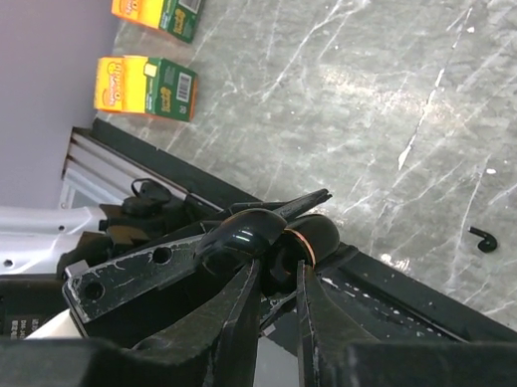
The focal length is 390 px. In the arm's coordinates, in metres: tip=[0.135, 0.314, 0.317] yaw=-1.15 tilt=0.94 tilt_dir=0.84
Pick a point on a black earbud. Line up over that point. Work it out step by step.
Black earbud: at (487, 245)
Spot straight below the gripper: (278, 271)
Offset right in the image ~ 0.054 m
Offset up in the image ~ -0.016 m, ignoring height (the point only appears above the landing spot because of the viewpoint)
Image right, in the arm's axes = (cos(yaw), sin(yaw)) = (cos(-1.15), sin(-1.15)) = (0.408, -0.913)
Image up, in the arm's axes = (-sin(yaw), cos(yaw)) = (0.913, 0.408)
Move = offset right * image right + offset up * image up = 0.054 * (0.408, -0.913) + (-0.016) * (0.913, 0.408) = (0.007, -0.056) m
New position = tip + move = (0.135, 0.314) + (0.007, -0.056) = (0.142, 0.258) m
Distance to move = sqrt(0.007**2 + (-0.056)**2) = 0.056 m
Lined up already (within 0.02 m)? 0.056 >= 0.02, so no
